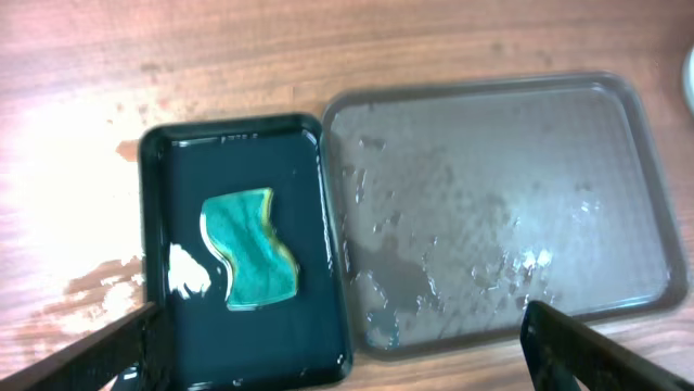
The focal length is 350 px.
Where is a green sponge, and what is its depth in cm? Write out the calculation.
Location: (236, 231)
Opposite edges: (230, 193), (268, 303)
Apparent size = √((268 − 230)² + (303 − 193)²) = 116 px
Actual size ≈ 11.4 cm
Distance from the camera = focal length × actual size ÷ apparent size = 350 × 11.4 ÷ 116 = 34.4 cm
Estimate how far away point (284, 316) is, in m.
0.362
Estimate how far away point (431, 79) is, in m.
0.431
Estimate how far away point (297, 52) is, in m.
0.422
